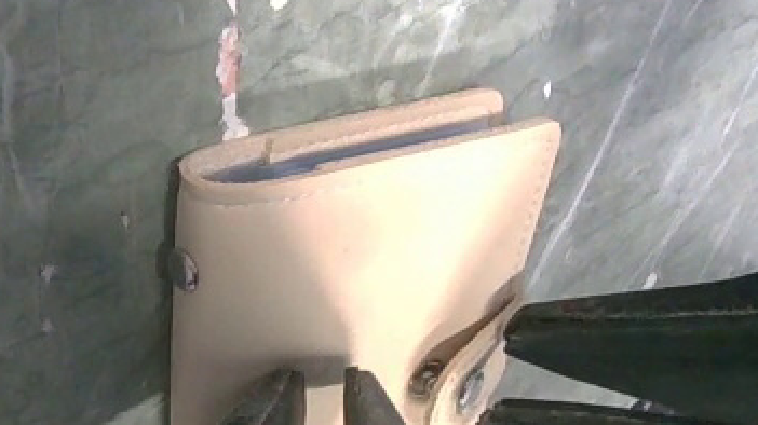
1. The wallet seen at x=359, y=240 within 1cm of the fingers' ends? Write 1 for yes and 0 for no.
0
